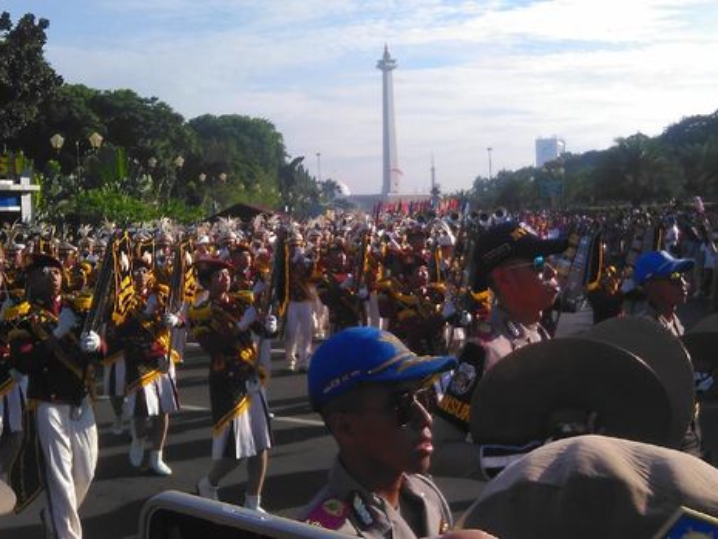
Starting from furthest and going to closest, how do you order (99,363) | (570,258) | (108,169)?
(108,169), (570,258), (99,363)

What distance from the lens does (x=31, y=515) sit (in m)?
7.88

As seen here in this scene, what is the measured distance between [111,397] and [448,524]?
8.37m

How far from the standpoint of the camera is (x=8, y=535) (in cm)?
735

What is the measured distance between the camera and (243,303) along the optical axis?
8072 millimetres

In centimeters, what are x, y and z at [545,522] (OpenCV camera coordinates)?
(26, 35, 142)

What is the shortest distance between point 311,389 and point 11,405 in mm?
6484

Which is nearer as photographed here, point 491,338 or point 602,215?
point 491,338

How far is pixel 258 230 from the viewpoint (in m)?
22.8

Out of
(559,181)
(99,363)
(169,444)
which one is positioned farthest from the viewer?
(559,181)

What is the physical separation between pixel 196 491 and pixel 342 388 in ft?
19.3

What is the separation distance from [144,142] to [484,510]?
67.9 meters

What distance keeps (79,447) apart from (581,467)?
5.63 m

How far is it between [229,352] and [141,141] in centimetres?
6191

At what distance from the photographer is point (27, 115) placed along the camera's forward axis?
1383 inches

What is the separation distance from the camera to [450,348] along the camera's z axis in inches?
467

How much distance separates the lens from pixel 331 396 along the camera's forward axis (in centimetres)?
246

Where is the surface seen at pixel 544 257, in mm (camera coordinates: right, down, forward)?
(707, -47, 3911)

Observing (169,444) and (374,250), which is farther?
(374,250)

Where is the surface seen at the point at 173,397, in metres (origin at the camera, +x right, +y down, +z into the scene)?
(-1.65, 1.14, 9.24)

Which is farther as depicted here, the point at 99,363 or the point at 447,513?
the point at 99,363

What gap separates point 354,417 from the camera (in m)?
2.49

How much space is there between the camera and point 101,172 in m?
43.2
